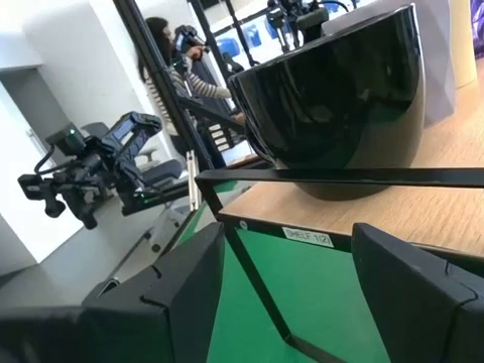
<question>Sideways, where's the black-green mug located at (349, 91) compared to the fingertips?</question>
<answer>1.1 inches to the right</answer>
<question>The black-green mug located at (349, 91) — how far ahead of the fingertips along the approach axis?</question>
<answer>2.3 inches</answer>
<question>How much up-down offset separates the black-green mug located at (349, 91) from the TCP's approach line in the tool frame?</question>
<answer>1.7 inches up</answer>
